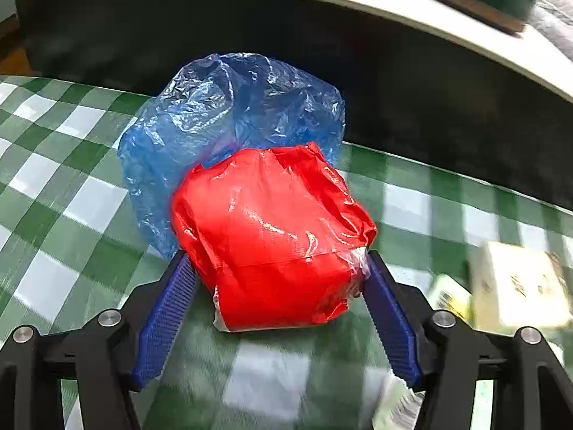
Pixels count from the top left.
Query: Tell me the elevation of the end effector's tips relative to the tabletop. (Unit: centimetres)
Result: The fingertips are 2.3 cm off the tabletop.
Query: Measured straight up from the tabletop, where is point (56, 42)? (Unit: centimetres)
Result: Measured up from the tabletop, point (56, 42) is at 3.6 cm.
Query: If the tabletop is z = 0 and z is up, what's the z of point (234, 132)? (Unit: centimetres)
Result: Relative to the tabletop, the height of point (234, 132) is 5.9 cm.
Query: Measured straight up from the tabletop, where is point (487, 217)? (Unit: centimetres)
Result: Relative to the tabletop, the height of point (487, 217) is 0.0 cm.
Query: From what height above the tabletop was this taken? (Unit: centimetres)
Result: The camera is 14.4 cm above the tabletop.
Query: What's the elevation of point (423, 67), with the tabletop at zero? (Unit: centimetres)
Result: Measured up from the tabletop, point (423, 67) is at 6.8 cm.
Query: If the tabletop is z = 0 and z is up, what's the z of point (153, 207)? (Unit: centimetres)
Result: Measured up from the tabletop, point (153, 207) is at 4.0 cm.
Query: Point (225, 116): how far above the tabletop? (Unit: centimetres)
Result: Relative to the tabletop, the height of point (225, 116) is 6.3 cm.
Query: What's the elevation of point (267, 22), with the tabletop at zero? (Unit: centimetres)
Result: Point (267, 22) is 7.0 cm above the tabletop.
